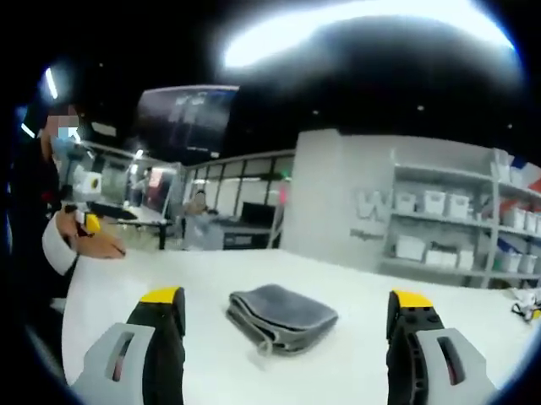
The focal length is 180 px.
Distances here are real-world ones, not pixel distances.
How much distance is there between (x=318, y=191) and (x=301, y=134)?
1.228 meters

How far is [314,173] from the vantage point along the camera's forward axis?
3.032 metres

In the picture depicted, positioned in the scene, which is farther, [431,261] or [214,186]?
[214,186]

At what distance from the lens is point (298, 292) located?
536 millimetres

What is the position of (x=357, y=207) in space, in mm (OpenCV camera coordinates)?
(1177, -36, 2616)

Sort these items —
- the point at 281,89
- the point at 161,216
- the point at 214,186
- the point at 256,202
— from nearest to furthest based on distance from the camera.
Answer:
the point at 161,216 < the point at 281,89 < the point at 256,202 < the point at 214,186

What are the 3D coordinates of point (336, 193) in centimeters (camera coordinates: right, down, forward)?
(87.3, -27.1, 281.7)

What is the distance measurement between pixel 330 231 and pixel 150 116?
2.746 m

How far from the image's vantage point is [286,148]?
4.048m

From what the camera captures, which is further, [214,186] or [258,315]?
[214,186]

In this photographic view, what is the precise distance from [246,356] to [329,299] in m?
0.354

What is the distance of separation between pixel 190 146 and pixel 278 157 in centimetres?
393.0

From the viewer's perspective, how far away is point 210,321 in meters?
0.290

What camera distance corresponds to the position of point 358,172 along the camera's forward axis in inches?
104.83

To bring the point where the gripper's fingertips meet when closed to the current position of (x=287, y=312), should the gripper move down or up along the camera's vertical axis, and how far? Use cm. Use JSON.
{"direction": "down", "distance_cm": 13.8}

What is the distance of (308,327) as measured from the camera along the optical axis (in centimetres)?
25.0

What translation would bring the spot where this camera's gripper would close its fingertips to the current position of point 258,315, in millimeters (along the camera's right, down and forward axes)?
(-55, 136, 158)

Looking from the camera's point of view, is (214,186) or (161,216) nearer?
(161,216)

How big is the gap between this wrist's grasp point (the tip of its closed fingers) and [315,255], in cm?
289.7

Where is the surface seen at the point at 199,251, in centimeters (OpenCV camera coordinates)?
(-39.2, 19.8, 77.4)

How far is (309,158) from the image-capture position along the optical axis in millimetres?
3110

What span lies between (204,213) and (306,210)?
1.666m

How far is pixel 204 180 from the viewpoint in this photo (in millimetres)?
6000

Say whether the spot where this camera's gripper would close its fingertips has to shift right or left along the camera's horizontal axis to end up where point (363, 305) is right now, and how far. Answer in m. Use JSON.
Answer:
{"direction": "right", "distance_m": 0.239}

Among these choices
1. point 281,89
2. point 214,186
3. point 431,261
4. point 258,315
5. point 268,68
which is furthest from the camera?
point 214,186

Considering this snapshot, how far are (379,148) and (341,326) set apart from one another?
9.467 feet

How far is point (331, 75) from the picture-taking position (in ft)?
5.958
